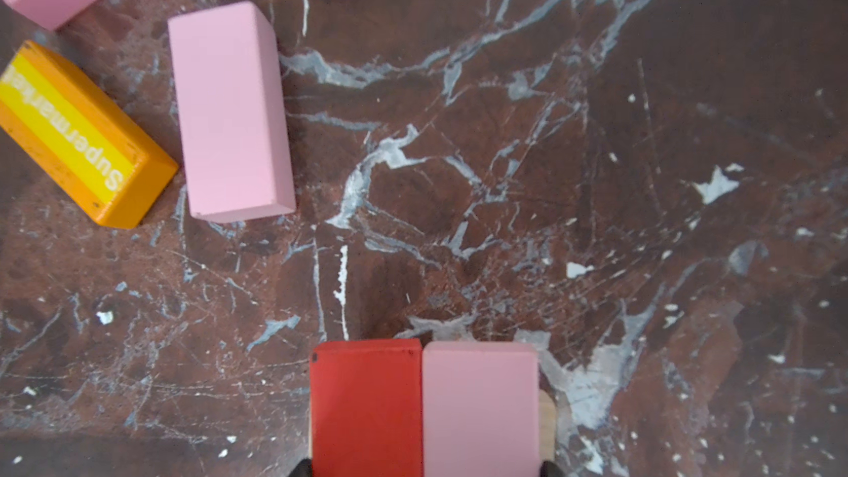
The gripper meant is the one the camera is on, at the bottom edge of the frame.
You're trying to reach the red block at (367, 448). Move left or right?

Left

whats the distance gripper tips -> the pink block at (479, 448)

0.8 inches

